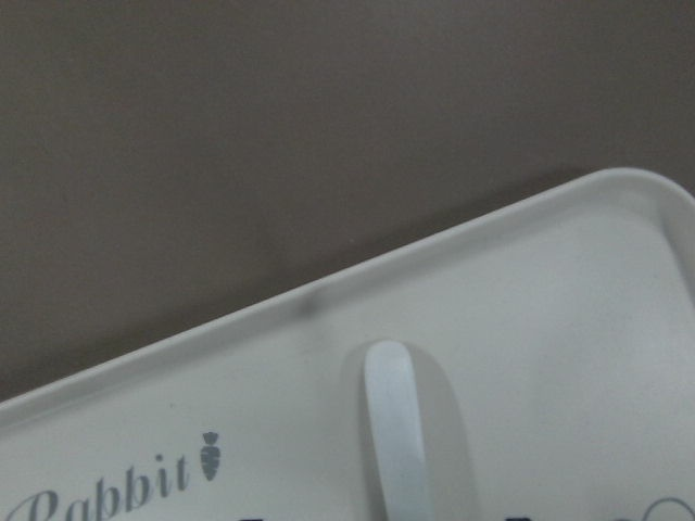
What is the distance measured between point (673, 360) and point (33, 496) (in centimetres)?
23.7

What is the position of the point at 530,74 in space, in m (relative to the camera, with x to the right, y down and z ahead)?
(0.068, -0.071, 0.189)

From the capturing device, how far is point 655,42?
0.190 meters

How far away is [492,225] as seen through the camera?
0.177 metres

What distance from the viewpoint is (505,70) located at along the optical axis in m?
0.189

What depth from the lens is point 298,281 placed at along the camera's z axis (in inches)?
7.27

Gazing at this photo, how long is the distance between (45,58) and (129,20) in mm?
34

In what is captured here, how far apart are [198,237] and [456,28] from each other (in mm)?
123

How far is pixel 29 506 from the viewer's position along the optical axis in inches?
7.02

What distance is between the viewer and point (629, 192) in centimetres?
18.2

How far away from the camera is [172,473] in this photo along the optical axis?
180mm

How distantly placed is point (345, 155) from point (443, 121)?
0.127 feet

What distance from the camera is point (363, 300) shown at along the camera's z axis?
18.3cm

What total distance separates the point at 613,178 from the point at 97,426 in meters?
0.203

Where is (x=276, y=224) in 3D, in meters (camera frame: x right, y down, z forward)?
(-0.026, -0.014, 0.185)

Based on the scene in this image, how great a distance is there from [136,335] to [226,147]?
76 mm

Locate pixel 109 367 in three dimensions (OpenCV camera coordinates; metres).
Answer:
(-0.081, 0.035, 0.172)

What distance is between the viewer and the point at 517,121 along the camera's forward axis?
18.8cm
